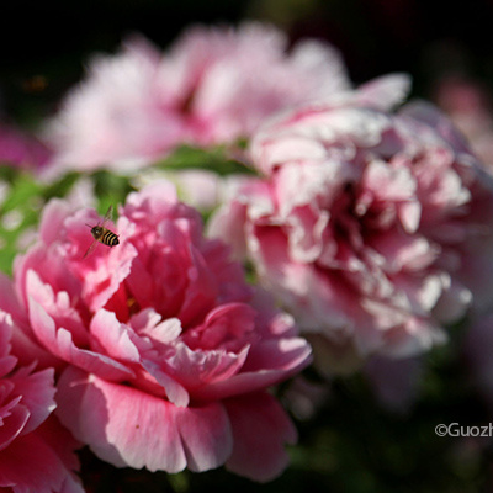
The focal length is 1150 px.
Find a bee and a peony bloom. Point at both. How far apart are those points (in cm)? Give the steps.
Bee: pixel (101, 233), depth ≈ 49.8 cm
Peony bloom: pixel (153, 338), depth ≈ 48.6 cm
Difference in the image plane ≈ 4.9 cm
Depth difference = 49.8 - 48.6 = 1.2 cm
Straight-line distance = sqrt(difference in the image plane^2 + depth difference^2) = sqrt(4.9^2 + 1.2^2) = 5.0 cm
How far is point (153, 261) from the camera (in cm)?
51.0
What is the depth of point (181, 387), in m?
0.475
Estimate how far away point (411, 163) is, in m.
0.604
